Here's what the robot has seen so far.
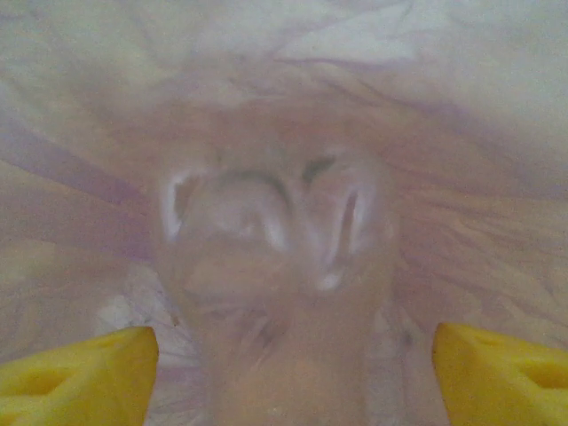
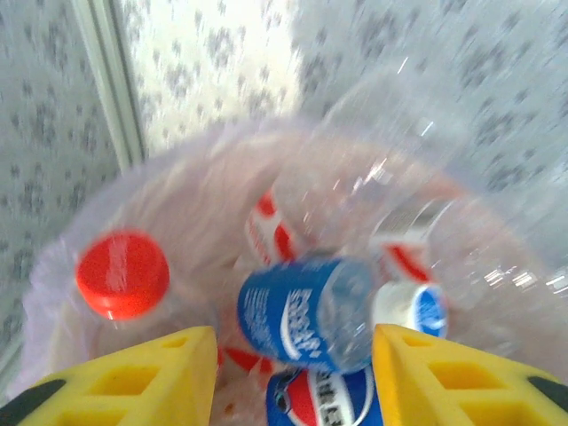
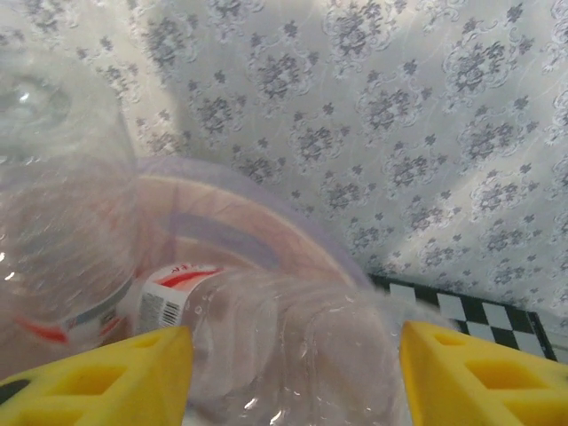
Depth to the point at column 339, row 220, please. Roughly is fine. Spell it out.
Nineteen inches
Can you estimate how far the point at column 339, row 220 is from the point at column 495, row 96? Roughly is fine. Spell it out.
Nine inches
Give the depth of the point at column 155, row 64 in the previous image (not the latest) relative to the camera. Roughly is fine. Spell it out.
Eighteen inches
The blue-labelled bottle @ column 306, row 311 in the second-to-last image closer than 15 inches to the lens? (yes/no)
Yes
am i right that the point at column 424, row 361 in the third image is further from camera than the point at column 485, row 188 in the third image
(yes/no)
No
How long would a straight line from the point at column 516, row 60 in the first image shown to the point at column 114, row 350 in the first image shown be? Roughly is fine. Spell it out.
Ten inches
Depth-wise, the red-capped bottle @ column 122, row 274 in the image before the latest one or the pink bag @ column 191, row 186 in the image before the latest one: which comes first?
The red-capped bottle
